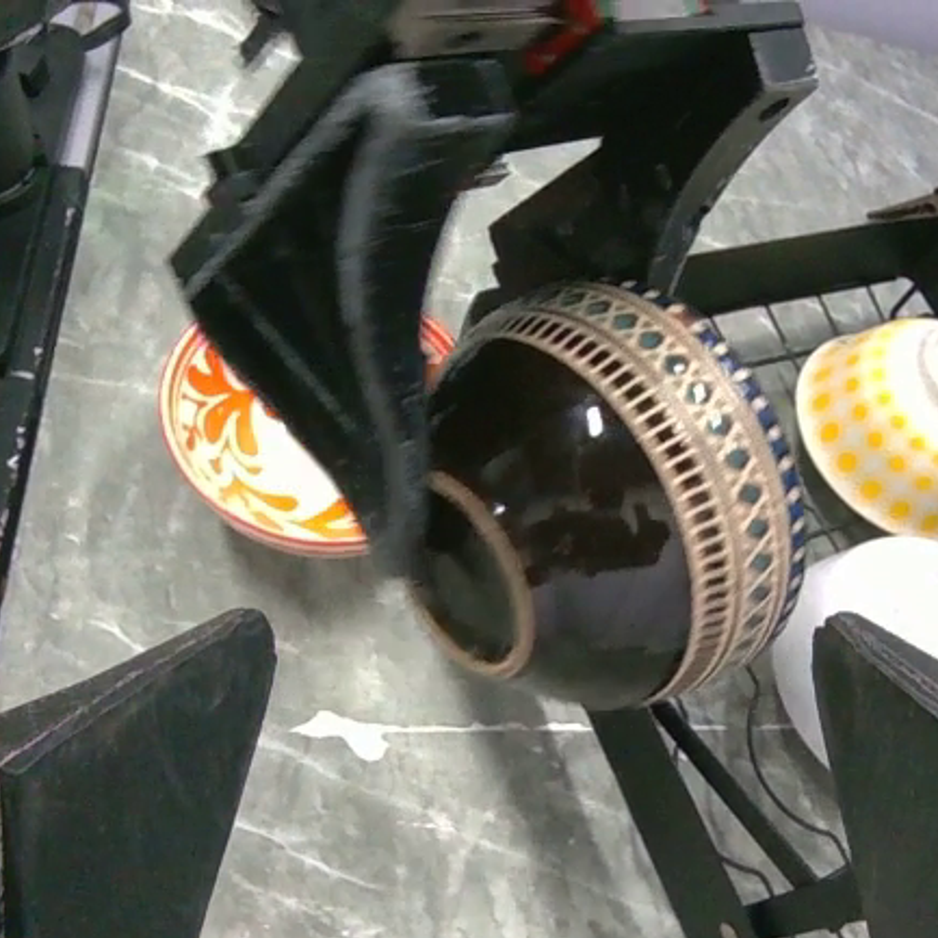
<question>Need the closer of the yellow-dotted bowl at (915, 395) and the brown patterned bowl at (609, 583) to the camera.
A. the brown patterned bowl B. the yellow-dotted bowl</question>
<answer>A.</answer>
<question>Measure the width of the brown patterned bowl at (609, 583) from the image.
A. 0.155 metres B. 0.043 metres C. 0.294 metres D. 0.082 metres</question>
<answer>D.</answer>
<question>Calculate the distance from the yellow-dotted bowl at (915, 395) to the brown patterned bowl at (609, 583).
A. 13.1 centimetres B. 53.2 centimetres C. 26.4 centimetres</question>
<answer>C.</answer>
